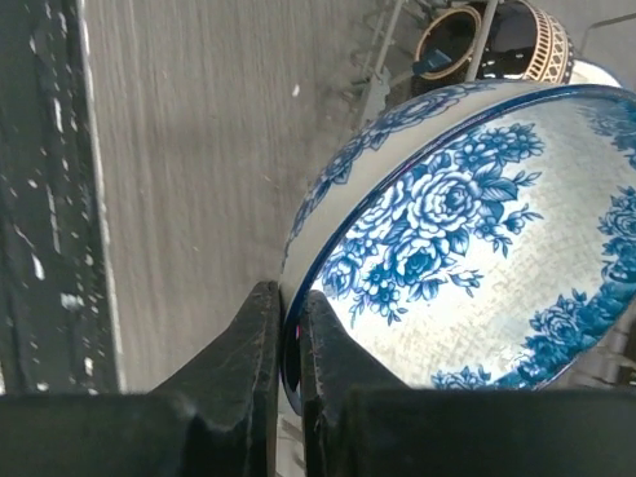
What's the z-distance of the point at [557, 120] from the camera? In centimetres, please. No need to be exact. Approx. 15 centimetres.
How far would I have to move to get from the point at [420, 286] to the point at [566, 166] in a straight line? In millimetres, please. Approx. 62 millimetres.
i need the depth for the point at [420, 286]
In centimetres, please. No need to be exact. Approx. 20 centimetres.
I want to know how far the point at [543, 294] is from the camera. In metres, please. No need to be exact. Approx. 0.19 metres.
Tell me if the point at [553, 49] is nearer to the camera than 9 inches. No.
